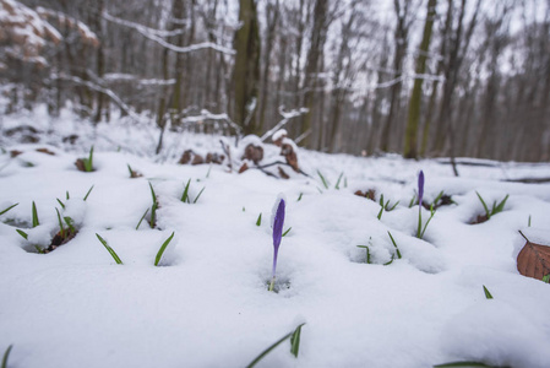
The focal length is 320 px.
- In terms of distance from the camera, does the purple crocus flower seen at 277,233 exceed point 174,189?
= no
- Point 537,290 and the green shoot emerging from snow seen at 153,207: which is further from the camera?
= green shoot emerging from snow seen at 153,207
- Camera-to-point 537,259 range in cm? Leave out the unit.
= 28.1
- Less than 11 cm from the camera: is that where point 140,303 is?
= no
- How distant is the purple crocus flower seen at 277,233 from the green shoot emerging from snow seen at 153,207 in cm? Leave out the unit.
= 17.8
